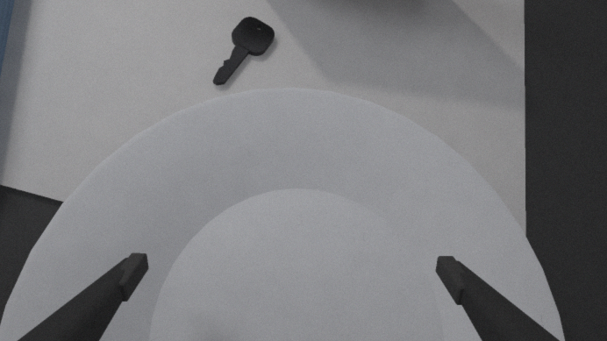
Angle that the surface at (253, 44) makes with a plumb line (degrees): 90
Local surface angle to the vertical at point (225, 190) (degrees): 71
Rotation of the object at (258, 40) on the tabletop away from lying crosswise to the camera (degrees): 61
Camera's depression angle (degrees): 69
